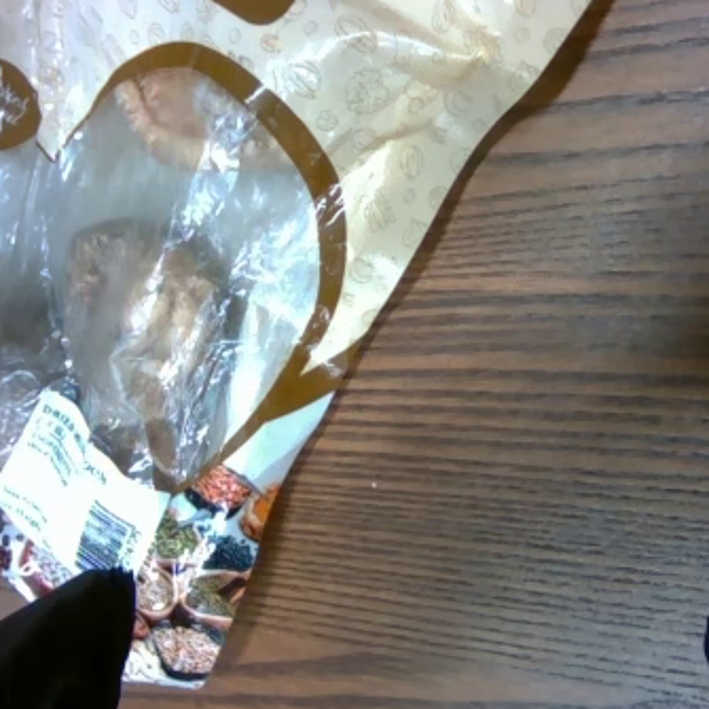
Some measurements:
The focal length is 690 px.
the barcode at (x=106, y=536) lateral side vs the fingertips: left
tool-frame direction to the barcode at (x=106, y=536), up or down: down
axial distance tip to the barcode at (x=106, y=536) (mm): 73
